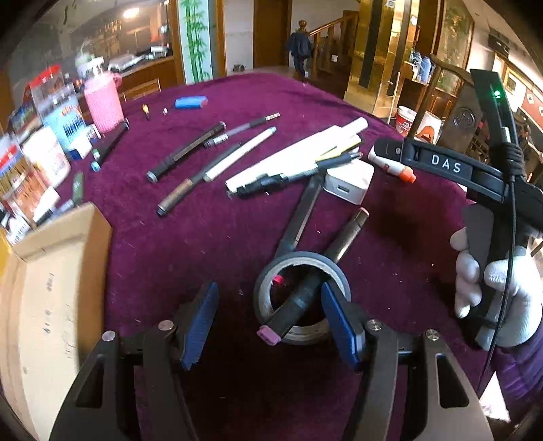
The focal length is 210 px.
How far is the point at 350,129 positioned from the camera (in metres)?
0.21

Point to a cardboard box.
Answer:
[54,271]

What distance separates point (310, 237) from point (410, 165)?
4.02 inches

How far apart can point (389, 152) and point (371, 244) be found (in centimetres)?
8.5

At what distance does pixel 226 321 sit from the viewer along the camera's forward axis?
0.13 metres

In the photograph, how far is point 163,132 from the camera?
0.30m

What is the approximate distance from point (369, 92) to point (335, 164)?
207.3 cm

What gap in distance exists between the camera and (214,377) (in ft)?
0.36

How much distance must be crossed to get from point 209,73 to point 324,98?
1080 mm

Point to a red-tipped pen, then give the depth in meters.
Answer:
(351,234), 0.169 meters

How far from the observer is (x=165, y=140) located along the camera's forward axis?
0.934 ft

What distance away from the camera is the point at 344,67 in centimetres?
231.5

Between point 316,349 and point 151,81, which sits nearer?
point 316,349

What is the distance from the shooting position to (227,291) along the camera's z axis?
0.487ft

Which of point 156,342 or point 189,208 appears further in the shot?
point 189,208

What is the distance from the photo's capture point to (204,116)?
13.27 inches

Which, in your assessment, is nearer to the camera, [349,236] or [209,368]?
[209,368]

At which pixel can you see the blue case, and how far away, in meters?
[191, 102], 0.361 meters

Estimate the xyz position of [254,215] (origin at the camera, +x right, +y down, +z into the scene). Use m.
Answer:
(-0.015, -0.012, 0.193)

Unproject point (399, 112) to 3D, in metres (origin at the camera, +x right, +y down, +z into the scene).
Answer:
(1.420, -1.282, 1.715)

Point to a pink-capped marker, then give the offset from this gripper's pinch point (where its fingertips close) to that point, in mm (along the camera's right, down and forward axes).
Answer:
[292, 310], offset (13, 13, -16)
